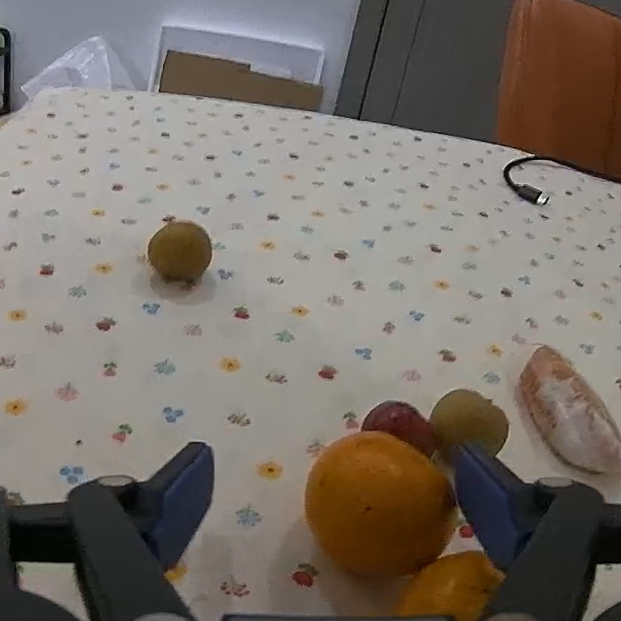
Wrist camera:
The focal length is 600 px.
The big orange at (377,503), when compared with the brown-green fruit at (180,251) in the photo, sits on the right.
Relative to the big orange at (377,503), the brown-green fruit at (180,251) in camera depth is farther.
The answer for where the big orange at (377,503) is vertically in the image relative to the brown-green fruit at (180,251) is down.
